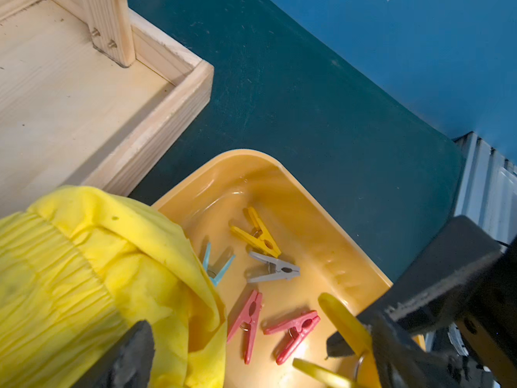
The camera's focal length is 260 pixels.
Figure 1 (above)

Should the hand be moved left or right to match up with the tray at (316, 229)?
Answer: right
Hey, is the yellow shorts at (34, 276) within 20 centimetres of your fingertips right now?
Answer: yes
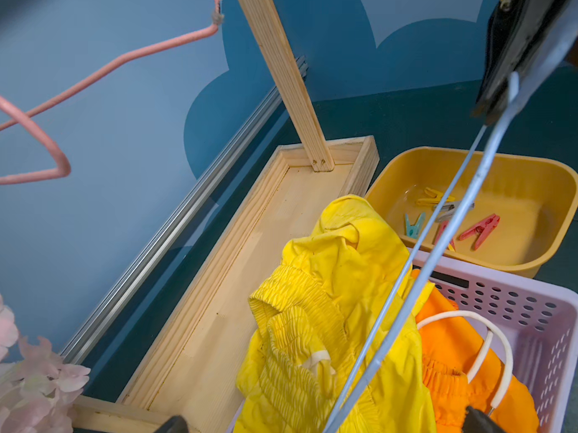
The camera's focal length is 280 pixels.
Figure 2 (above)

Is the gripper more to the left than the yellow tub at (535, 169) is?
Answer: yes
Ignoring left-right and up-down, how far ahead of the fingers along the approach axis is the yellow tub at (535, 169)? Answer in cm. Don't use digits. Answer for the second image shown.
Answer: thirty centimetres
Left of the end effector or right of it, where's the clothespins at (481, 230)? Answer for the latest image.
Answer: right
